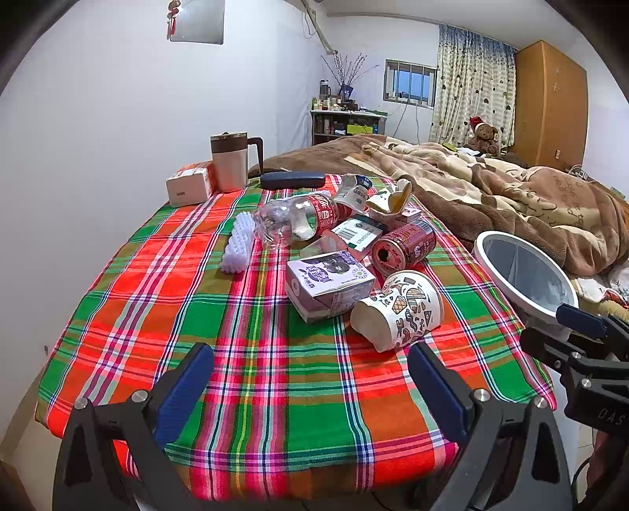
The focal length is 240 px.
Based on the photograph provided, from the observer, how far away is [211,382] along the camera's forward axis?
169mm

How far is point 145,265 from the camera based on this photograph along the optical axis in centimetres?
28.6

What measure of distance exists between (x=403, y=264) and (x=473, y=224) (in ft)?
1.57

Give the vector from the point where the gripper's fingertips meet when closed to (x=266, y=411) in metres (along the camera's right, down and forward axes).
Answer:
(-0.033, 0.064, 0.022)

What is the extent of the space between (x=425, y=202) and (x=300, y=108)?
1932mm

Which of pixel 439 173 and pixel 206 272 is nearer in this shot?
pixel 206 272

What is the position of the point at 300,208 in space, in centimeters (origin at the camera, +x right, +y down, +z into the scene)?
(-1.4, -8.6, 30.0)

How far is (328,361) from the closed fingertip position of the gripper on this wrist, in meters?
0.07

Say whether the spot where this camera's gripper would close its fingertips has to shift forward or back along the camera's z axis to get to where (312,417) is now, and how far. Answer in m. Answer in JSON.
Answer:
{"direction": "forward", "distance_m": 0.020}

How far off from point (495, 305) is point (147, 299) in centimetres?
42.2

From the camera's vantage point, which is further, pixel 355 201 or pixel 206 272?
pixel 355 201

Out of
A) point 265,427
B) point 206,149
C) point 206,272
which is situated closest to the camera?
point 265,427

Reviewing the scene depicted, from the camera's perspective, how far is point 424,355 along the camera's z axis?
9.4 centimetres

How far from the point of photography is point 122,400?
0.14m

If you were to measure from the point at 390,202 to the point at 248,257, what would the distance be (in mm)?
202

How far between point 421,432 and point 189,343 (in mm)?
207

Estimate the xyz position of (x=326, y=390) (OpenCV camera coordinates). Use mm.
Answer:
(11, 88, 169)

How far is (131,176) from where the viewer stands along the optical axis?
2.488ft

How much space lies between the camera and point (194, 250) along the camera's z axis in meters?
0.32

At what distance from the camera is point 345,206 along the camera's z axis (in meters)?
0.35

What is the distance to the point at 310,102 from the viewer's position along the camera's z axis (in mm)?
1995

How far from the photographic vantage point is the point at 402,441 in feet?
0.43

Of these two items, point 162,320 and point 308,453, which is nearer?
point 308,453

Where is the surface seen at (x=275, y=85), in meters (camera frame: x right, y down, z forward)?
(-0.281, -1.465, 1.425)

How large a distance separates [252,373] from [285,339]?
0.143ft

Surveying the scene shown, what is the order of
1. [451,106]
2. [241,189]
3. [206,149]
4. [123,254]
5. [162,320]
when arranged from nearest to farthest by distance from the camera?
[162,320] → [123,254] → [241,189] → [206,149] → [451,106]

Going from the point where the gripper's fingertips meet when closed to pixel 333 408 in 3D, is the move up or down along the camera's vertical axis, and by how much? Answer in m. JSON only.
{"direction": "down", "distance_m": 0.062}
